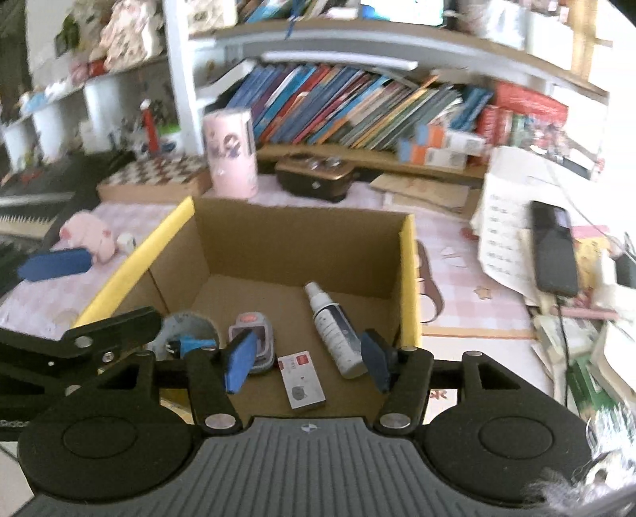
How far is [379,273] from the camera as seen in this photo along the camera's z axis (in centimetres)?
30.9

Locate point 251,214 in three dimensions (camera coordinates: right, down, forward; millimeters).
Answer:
(-57, -51, 298)

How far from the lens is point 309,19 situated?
402mm

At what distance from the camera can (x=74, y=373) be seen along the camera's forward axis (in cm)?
7.9

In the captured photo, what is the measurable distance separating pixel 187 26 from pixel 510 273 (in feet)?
2.403

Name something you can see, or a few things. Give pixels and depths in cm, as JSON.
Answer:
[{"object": "tape roll", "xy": [186, 330], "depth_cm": 26.8}, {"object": "desk", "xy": [457, 279], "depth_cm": 36.0}]

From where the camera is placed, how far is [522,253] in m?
0.345

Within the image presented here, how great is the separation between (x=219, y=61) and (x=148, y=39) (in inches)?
9.58

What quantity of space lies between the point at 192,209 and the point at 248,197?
22.8cm

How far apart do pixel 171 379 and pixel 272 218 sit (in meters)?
0.231

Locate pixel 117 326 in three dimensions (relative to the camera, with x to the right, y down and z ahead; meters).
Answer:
(-0.082, 0.027, 0.107)

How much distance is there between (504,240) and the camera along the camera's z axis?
364mm

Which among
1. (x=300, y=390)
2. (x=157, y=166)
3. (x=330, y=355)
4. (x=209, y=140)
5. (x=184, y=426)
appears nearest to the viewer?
(x=184, y=426)

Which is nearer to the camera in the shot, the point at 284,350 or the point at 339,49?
the point at 284,350

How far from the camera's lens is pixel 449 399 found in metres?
0.237

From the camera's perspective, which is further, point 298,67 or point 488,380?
point 298,67

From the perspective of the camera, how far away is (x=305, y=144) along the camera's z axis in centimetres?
63.8

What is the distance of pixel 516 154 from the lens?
1.362ft
